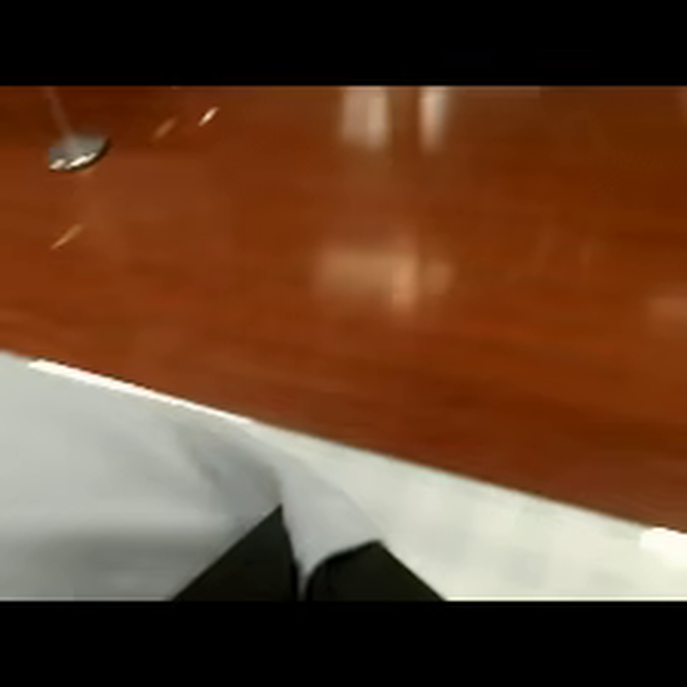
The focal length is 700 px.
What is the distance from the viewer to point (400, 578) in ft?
0.47
